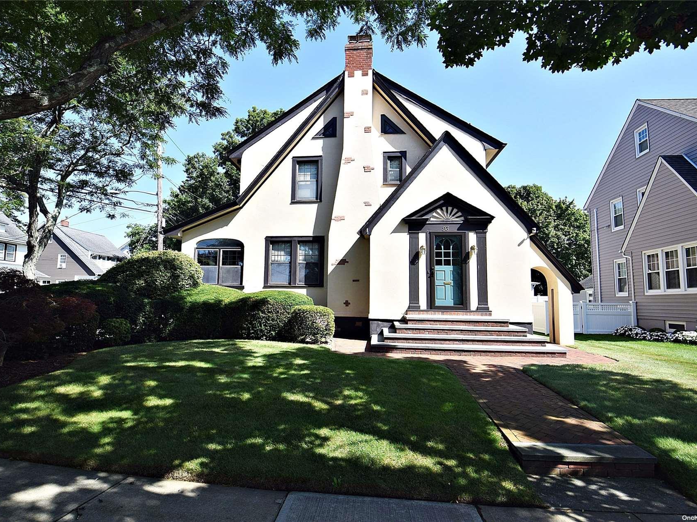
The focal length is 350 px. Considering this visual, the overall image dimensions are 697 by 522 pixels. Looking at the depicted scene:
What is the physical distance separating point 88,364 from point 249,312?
163 inches

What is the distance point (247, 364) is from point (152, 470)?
3402 millimetres

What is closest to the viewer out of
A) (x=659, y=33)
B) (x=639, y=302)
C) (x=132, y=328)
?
(x=659, y=33)

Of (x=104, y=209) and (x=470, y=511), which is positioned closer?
(x=470, y=511)

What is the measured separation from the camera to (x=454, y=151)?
39.2 feet

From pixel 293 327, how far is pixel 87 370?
16.3 ft

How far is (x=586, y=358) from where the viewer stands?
9432 millimetres

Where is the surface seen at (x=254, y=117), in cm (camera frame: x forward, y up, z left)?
(2866, 1182, 782)

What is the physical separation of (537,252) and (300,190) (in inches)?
359

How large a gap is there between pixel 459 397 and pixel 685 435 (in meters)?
2.68

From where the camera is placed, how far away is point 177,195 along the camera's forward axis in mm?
31386

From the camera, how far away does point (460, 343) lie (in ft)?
32.6

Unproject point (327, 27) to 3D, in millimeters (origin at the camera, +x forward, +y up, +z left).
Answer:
(8103, 5405, 498)

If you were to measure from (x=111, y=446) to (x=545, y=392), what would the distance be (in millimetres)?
6611

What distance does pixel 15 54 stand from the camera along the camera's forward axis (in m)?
6.60

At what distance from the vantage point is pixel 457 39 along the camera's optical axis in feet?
18.2

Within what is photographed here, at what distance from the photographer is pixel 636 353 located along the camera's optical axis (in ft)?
35.1

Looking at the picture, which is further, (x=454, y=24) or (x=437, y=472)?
(x=454, y=24)

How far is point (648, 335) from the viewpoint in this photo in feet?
47.9

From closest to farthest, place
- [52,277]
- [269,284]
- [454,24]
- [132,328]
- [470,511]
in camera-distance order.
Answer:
[470,511], [454,24], [132,328], [269,284], [52,277]

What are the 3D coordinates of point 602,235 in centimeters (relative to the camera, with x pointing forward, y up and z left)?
(2085, 144, -1452)

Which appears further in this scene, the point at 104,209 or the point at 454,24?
the point at 104,209

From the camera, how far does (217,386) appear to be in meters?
5.53
